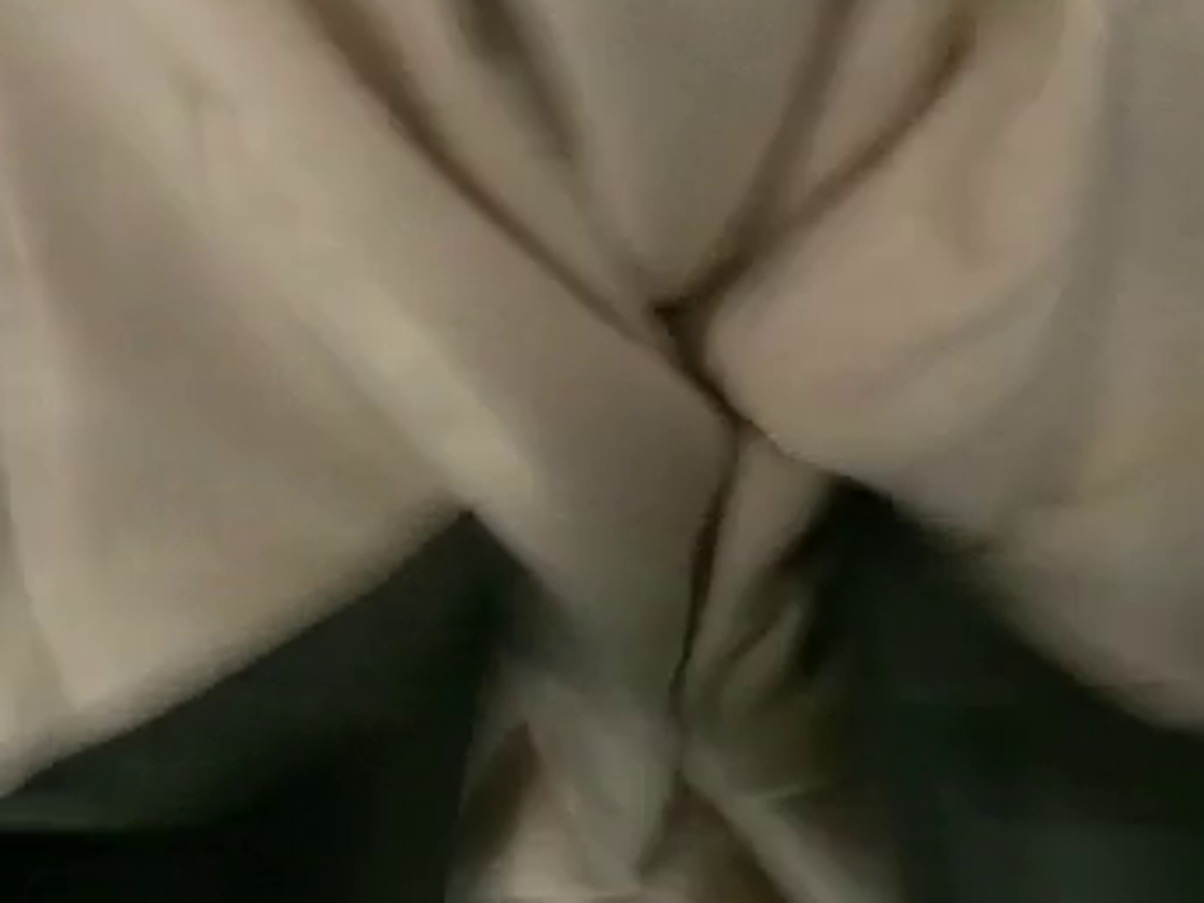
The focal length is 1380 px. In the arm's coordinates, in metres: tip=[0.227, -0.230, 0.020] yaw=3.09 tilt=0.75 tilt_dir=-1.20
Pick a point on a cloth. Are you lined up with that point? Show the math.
Cloth: pixel (1125, 36)
Going straight down, the gripper lands at: (675, 522)
Error right in the image ≈ 0.045 m
Error up in the image ≈ 0.050 m
Image right, in the arm's axes = (cos(yaw), sin(yaw)) = (cos(3.09), sin(3.09)) = (-0.999, 0.052)
Image up, in the arm's axes = (-sin(yaw), cos(yaw)) = (-0.052, -0.999)
Move = error right * image right + error up * image up = 0.045 * (-0.999, 0.052) + 0.050 * (-0.052, -0.999) = (-0.048, -0.048) m
Goal = tip + move = (0.227, -0.230) + (-0.048, -0.048) = (0.179, -0.278) m
Distance to move = sqrt((-0.048)^2 + (-0.048)^2) = 0.068 m
Lined up (within 0.02 m)? 0.068 >= 0.02, so no
